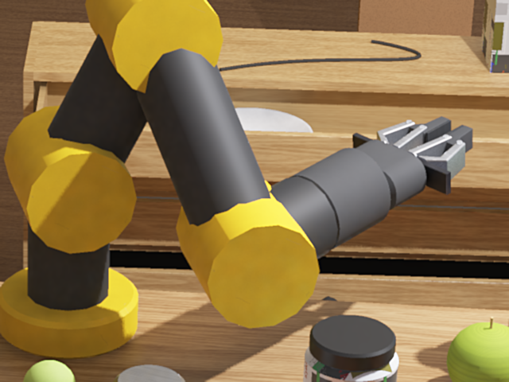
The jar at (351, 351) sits 6 feet from the camera.
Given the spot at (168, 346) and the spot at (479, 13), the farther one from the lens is the spot at (479, 13).
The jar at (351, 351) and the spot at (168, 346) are 1 foot apart.
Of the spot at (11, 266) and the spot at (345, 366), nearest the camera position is the spot at (345, 366).
